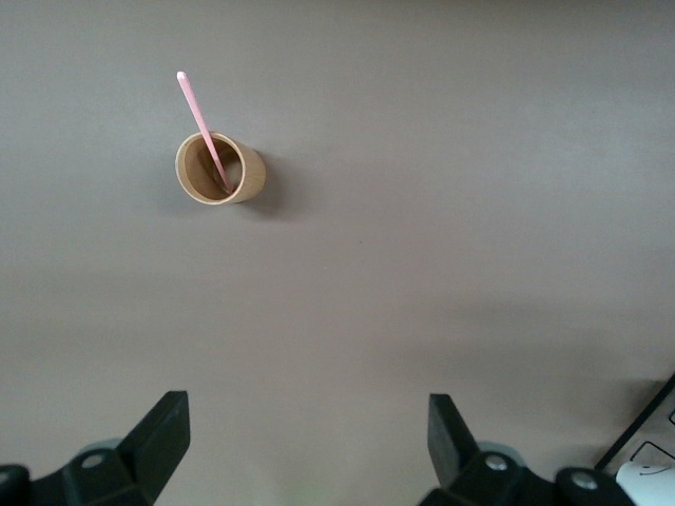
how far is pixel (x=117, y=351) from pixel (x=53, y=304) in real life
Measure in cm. 12.1 cm
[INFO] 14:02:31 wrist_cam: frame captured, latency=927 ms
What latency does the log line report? The log line reports a latency of 927 ms.
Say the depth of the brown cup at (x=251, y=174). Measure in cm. 49.7 cm
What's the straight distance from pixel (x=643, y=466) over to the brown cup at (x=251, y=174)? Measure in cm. 68.3 cm
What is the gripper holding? Nothing, it's empty.
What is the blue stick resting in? The stick is pink, not blue, and it's resting in a tan, round container.
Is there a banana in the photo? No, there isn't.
